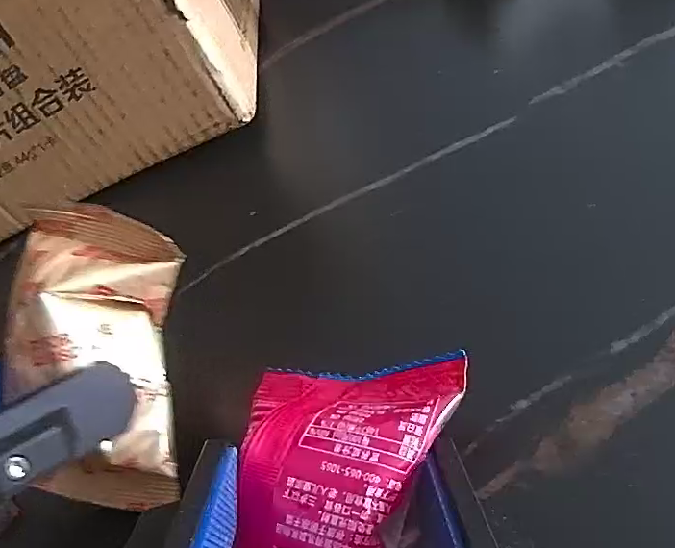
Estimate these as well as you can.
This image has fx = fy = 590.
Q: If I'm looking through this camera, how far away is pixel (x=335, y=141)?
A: 8.5 in
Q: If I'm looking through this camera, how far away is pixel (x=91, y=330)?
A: 5.4 in
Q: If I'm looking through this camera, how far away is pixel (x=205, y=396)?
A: 6.6 in
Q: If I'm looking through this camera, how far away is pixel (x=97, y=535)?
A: 6.0 in
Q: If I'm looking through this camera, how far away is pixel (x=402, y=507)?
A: 4.2 in
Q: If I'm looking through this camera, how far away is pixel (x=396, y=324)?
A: 6.3 in
